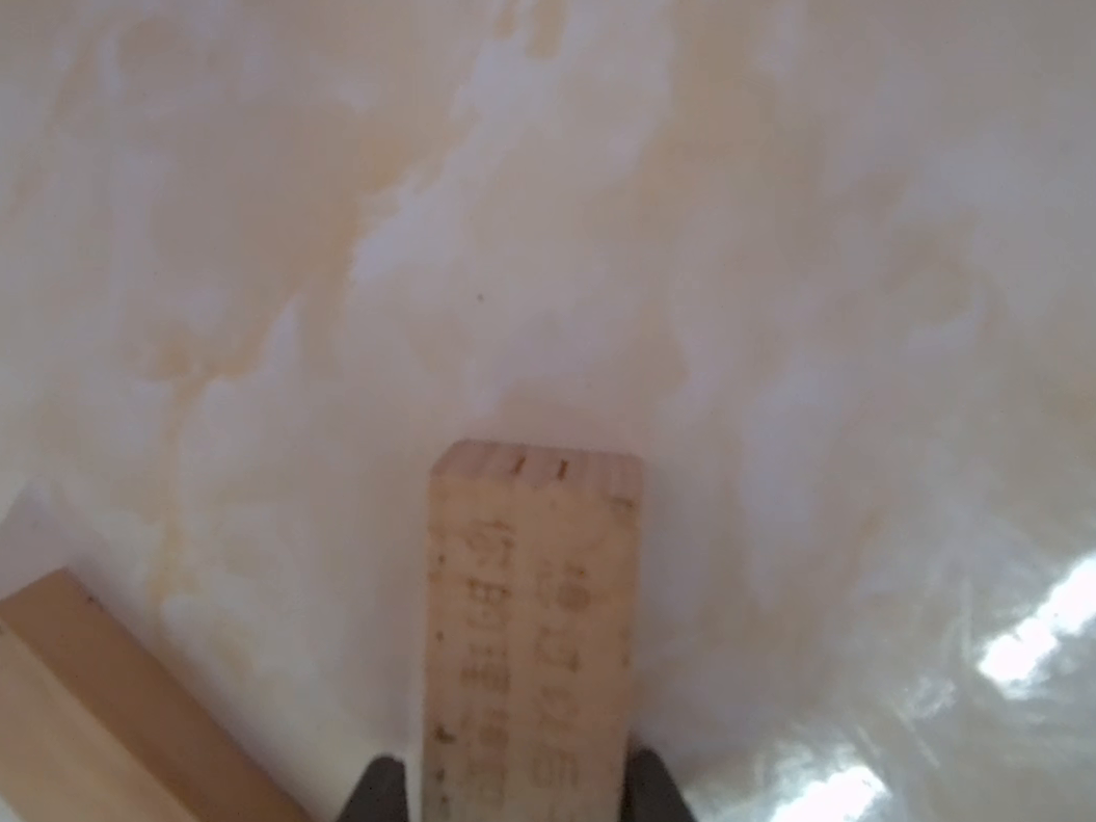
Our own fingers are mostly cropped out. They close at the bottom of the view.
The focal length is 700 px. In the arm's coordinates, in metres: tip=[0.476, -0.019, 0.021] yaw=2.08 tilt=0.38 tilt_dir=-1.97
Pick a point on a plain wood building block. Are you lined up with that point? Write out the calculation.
Plain wood building block: at (525, 615)
Going straight down, the gripper lands at: (504, 797)
Gap right in the picture ≈ 0.005 m
Gap up in the picture ≈ 0.029 m
Picture right, in the arm's axes = (cos(yaw), sin(yaw)) = (cos(2.08), sin(2.08)) = (-0.487, 0.873)
Picture up, in the arm's axes = (-sin(yaw), cos(yaw)) = (-0.873, -0.487)
Move = gap right × picture right + gap up × picture up = 0.005 × (-0.487, 0.873) + 0.029 × (-0.873, -0.487) = (-0.028, -0.010) m
Target = tip + move = (0.476, -0.019) + (-0.028, -0.010) = (0.448, -0.029) m
Length of the move = √((-0.028)² + (-0.010)²) = 0.030 m
Lined up (within 0.02 m)? 0.030 ≥ 0.02, so no
